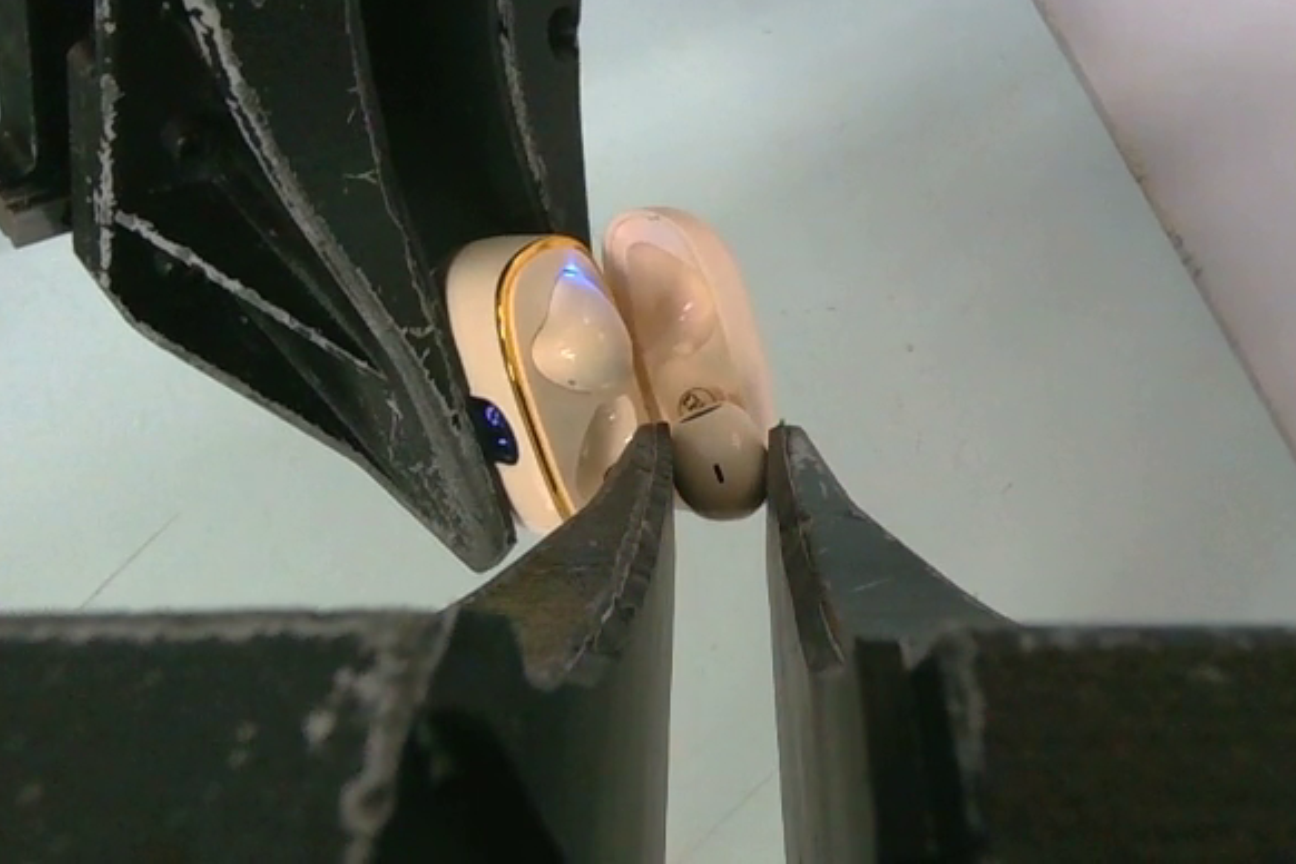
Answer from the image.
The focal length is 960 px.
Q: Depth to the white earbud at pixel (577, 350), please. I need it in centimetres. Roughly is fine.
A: 14cm
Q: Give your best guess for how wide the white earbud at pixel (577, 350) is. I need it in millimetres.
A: 14mm
